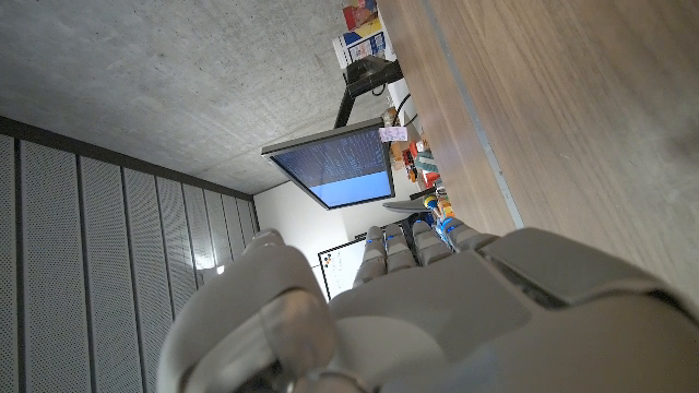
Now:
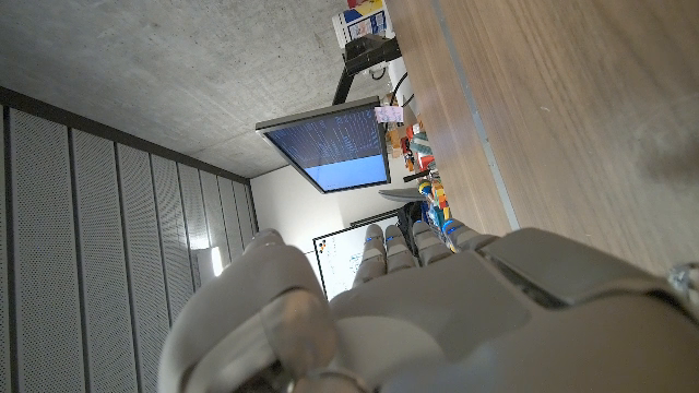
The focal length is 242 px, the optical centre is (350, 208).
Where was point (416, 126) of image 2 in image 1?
[420, 143]
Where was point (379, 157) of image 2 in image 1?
[383, 173]
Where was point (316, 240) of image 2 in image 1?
[321, 255]
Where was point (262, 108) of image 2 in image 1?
[265, 127]
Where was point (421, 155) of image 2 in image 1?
[426, 172]
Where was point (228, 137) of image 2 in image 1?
[232, 156]
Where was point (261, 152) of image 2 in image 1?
[264, 169]
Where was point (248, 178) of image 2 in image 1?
[251, 194]
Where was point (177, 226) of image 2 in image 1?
[183, 247]
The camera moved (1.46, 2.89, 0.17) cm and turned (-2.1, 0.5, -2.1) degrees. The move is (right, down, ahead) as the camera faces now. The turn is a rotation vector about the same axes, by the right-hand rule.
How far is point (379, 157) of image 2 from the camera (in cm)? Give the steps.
Match in image 1: (383, 173)
Lens distortion: small
Corrected for the turn = (383, 173) rotated by (2.1, -0.5, 2.1) degrees = (382, 165)
Shift in y = 165 − 157 = 8 px, too small to triangulate
Depth by eye ≈ 93.8 cm
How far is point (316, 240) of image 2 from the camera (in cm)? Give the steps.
Match in image 1: (321, 255)
Lens distortion: small
Corrected for the turn = (321, 255) rotated by (2.1, -0.5, 2.1) degrees = (318, 245)
Shift in y = 245 − 240 = 5 px, too small to triangulate
Depth by eye ≈ 214.7 cm
